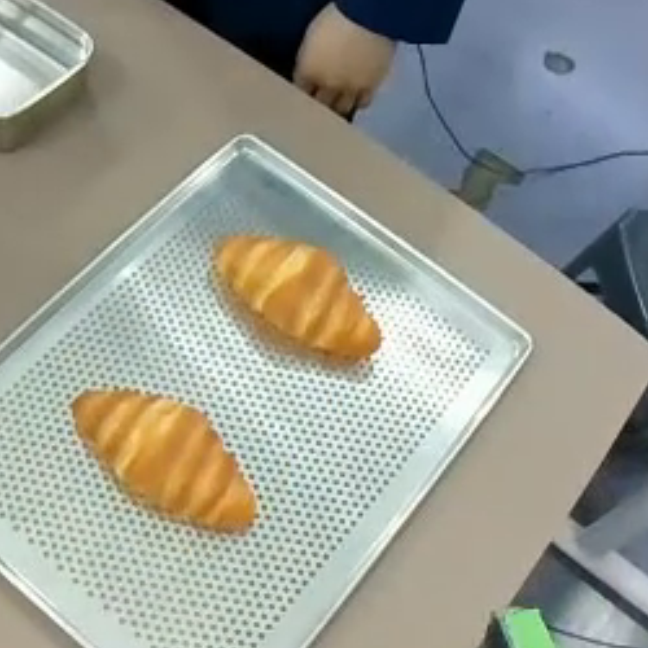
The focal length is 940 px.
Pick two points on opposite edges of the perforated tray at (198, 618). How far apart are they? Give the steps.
Actual size ~ 30.8 cm
Edges: (64, 288), (379, 554)
Size in the image = sqrt((379 - 64)**2 + (554 - 288)**2) = 412 px
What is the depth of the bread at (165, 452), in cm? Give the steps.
Actual size ~ 13.5 cm
Edges: (103, 391), (243, 530)
Size in the image = sqrt((243 - 103)**2 + (530 - 391)**2) = 197 px
Distance from the camera = focal length * actual size / size in the image = 940 * 13.5 / 197 = 64.4 cm
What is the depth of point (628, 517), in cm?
136.9
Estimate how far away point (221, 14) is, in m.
0.910
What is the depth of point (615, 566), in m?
1.524
